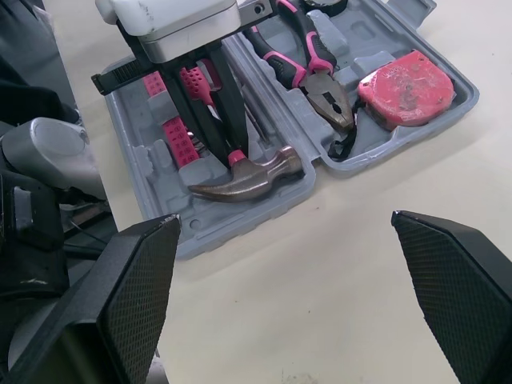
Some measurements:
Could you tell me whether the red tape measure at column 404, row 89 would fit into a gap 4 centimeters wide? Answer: No.
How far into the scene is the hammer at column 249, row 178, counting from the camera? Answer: 21.9 centimeters.
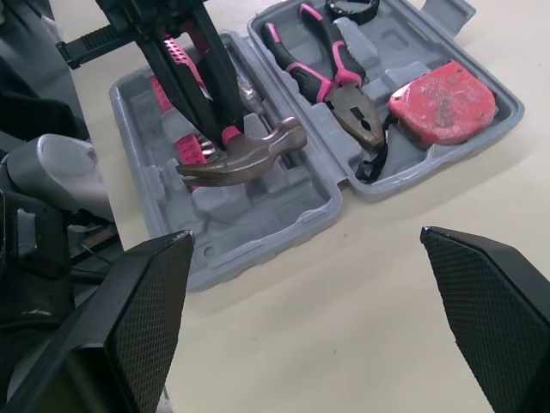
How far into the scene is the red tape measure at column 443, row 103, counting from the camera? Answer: 22.1 centimeters.
